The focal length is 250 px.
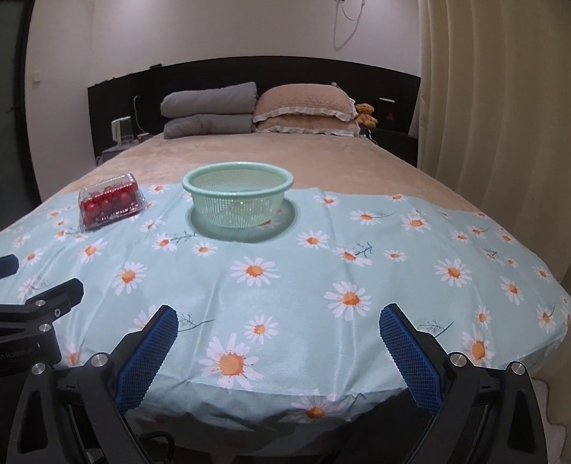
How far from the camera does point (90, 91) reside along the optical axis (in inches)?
62.29

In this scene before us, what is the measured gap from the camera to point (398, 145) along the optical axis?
172.3cm

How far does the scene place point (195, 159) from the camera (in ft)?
2.786

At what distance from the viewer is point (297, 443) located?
24.0cm

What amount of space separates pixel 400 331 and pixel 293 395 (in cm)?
17.1

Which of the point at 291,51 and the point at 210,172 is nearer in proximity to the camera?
the point at 210,172

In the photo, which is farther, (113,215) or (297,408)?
(113,215)

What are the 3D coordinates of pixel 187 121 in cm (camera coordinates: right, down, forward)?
(-62.9, -72.0, 143.0)

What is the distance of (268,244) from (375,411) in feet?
0.963

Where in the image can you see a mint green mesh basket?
(237, 194)

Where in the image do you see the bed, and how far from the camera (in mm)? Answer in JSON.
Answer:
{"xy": [276, 157], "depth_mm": 890}

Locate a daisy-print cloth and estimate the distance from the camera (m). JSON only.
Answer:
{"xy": [284, 275], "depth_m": 0.334}

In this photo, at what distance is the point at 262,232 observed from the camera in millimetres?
439

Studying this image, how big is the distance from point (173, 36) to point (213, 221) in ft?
6.993

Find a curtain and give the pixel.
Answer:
[501, 108]

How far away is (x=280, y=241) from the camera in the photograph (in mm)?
420

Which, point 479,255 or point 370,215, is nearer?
point 479,255

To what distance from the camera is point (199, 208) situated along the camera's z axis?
1.392 feet

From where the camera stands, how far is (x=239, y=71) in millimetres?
1663

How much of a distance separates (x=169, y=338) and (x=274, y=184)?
0.463m

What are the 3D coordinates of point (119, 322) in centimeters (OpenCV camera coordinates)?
(-20.7, 11.2, 24.8)
